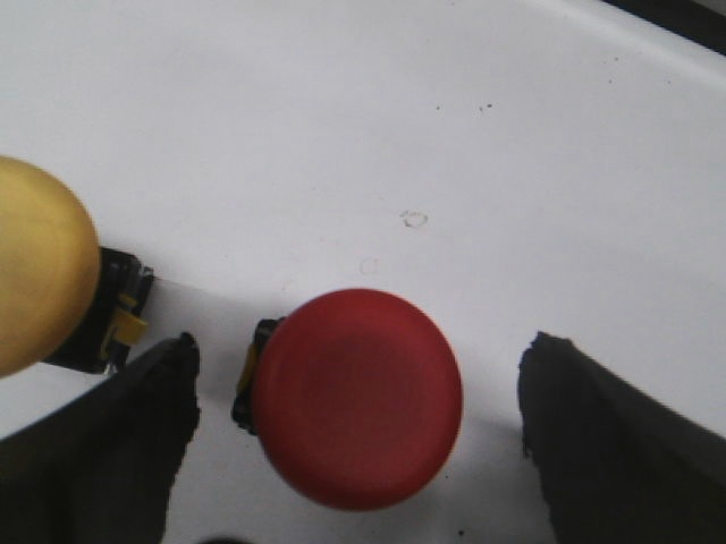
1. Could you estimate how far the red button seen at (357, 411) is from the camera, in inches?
3.9in.
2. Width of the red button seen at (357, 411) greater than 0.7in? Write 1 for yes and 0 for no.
1
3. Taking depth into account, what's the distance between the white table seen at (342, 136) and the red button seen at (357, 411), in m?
0.116m.
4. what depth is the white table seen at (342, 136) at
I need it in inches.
7.6in.
